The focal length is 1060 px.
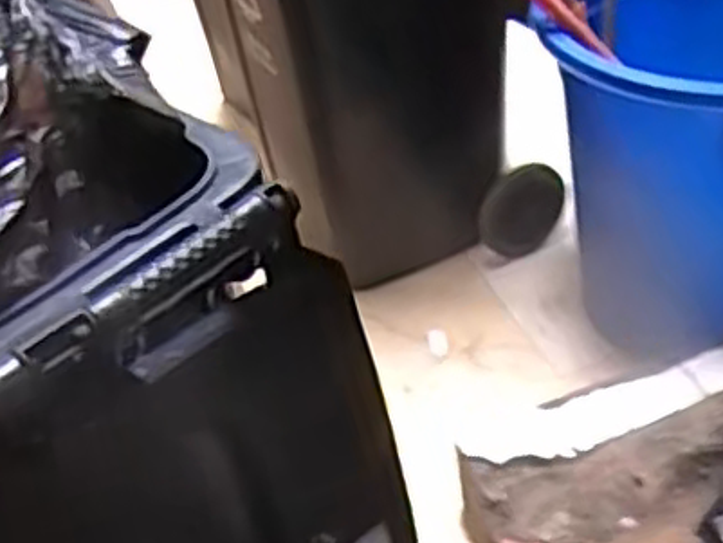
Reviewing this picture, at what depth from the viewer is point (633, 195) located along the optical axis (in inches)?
60.72

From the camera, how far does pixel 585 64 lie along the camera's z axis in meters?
1.377

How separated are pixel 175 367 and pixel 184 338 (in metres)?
0.020

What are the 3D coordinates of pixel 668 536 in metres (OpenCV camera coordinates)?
(0.391, 0.338, 1.338)

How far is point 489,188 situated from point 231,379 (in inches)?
47.36

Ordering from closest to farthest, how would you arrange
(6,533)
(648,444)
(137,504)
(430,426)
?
(6,533), (137,504), (648,444), (430,426)

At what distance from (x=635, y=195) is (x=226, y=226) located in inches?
38.85

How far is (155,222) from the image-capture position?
728mm

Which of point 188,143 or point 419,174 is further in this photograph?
point 419,174

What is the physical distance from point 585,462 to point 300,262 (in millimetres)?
770

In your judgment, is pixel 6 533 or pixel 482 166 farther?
pixel 482 166

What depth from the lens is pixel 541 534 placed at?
134.4 centimetres

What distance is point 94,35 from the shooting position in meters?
0.805

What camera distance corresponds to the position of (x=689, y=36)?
1620 millimetres

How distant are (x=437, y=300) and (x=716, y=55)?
615 millimetres

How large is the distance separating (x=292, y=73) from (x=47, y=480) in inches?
47.04

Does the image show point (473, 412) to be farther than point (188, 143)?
Yes

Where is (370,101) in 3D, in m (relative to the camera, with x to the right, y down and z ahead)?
(0.016, -0.287, 1.796)

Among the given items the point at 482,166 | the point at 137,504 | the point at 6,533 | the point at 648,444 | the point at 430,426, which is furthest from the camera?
the point at 482,166

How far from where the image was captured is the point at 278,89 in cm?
179.4

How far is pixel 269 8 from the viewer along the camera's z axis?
164.6 centimetres

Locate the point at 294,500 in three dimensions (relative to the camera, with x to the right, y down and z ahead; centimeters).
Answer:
(-5.1, 17.9, 84.2)

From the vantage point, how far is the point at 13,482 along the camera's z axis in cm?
64.5
